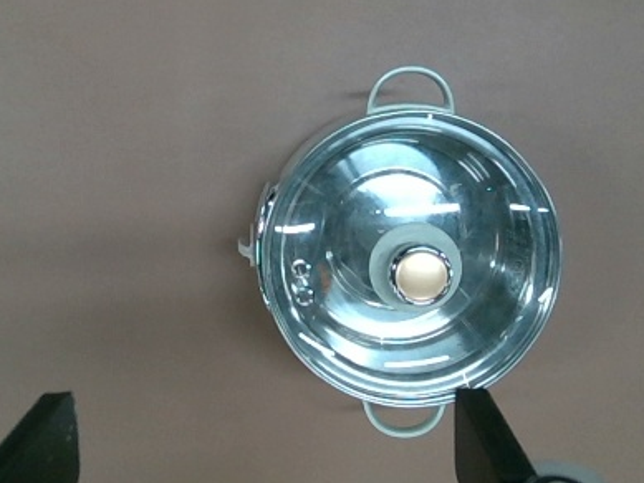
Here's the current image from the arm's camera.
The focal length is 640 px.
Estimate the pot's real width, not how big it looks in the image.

25.0cm

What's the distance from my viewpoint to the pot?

47.1cm

